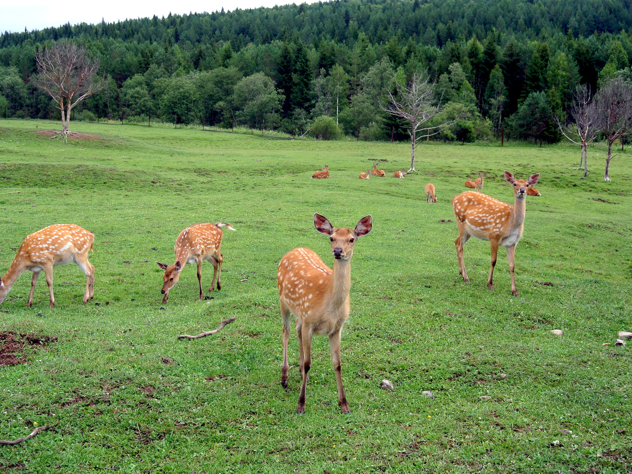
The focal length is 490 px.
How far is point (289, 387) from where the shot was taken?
24.9 ft

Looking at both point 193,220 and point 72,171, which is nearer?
point 193,220

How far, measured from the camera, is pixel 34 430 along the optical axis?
5.75 m

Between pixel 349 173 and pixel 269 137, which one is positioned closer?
pixel 349 173

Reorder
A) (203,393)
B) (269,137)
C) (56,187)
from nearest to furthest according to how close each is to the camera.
1. (203,393)
2. (56,187)
3. (269,137)

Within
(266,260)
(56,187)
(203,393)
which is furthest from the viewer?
(56,187)

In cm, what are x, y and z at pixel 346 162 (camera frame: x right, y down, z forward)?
(278, -674, 4426)

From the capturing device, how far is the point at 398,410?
6.90m

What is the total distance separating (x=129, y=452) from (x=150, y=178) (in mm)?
27458

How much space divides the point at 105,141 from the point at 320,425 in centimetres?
4452

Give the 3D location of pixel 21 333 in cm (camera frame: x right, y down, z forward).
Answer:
(-500, 164, 829)

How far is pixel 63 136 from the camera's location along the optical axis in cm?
4445

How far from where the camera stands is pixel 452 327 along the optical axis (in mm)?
10120

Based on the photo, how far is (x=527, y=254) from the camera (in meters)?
18.1

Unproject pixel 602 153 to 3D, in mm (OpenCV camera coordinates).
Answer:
(32979, -9650, 57149)

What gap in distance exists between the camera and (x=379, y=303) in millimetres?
11406

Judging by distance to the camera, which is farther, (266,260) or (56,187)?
(56,187)

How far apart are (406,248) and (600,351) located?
9516 mm

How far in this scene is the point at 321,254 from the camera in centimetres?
1699

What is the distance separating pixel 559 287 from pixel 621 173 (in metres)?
35.4

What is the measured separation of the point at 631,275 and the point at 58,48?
2225 inches

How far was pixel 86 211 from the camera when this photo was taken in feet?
74.7

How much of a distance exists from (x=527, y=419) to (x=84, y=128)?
63.5 m
